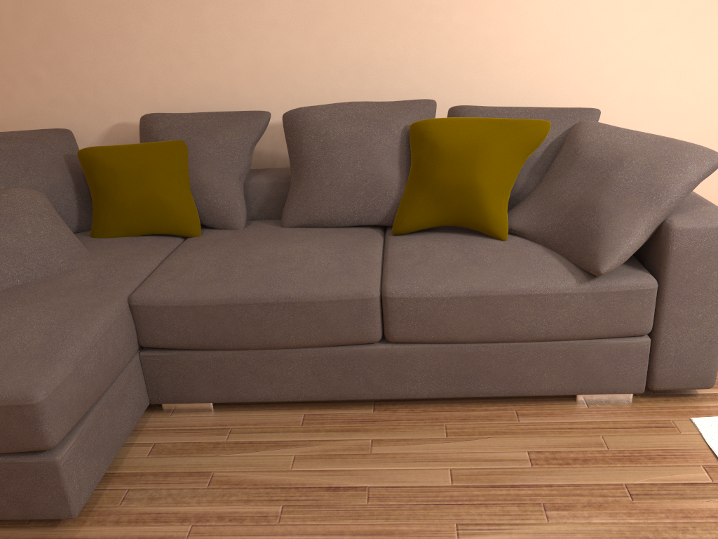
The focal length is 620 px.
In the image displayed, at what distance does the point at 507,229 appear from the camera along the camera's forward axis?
8.65ft

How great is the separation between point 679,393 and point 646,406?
176 mm

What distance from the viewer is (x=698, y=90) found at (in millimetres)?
3373

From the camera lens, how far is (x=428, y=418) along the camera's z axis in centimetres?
248

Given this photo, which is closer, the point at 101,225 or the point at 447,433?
the point at 447,433

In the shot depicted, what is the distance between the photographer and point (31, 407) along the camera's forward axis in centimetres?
186

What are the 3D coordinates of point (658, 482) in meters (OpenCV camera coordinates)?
(1.00, 0.71, 2.07)

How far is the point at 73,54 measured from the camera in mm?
3499

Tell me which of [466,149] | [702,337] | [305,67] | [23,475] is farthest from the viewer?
[305,67]

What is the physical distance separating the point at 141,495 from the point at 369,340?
990mm

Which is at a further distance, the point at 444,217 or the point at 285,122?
the point at 285,122

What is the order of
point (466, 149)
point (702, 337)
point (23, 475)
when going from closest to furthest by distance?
point (23, 475), point (702, 337), point (466, 149)

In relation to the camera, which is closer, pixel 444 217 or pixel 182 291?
pixel 182 291

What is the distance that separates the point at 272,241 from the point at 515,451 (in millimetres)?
1368

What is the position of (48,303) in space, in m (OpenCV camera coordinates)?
(-1.17, 0.13, 2.35)

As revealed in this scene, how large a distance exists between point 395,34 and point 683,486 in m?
2.53

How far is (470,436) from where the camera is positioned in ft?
7.76

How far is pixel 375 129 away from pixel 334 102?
0.66 m

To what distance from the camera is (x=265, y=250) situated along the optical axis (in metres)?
2.71

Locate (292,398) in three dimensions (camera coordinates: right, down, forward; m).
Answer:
(-0.28, 0.53, 2.56)

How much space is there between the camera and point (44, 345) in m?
2.08

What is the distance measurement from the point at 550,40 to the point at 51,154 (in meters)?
2.67

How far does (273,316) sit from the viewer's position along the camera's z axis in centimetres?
241
